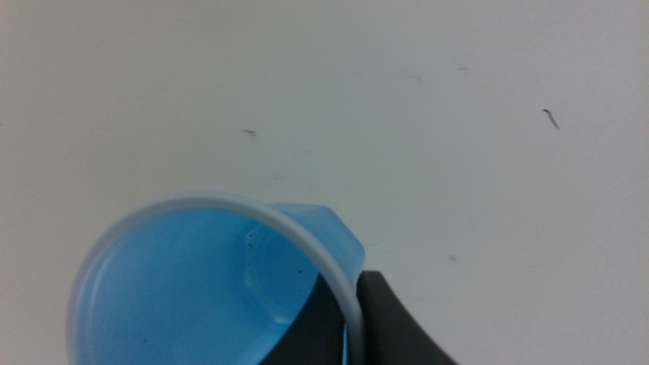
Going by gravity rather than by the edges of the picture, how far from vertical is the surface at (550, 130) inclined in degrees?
90
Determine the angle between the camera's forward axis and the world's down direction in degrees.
12
